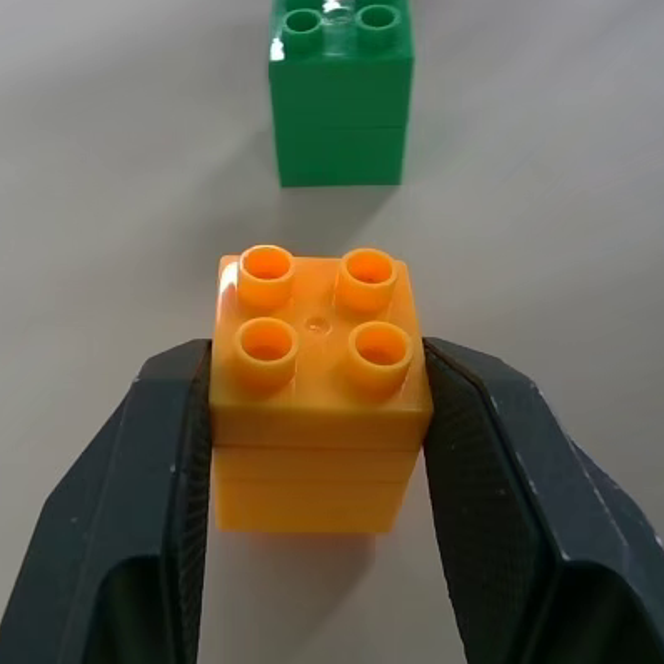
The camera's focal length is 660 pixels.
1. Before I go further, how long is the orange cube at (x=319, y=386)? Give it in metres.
Approx. 0.047 metres
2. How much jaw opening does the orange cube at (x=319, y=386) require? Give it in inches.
Approx. 1.2 inches
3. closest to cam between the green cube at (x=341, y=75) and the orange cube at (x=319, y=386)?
The orange cube
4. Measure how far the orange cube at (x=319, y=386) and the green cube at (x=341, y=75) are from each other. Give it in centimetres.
Approx. 8.1 centimetres
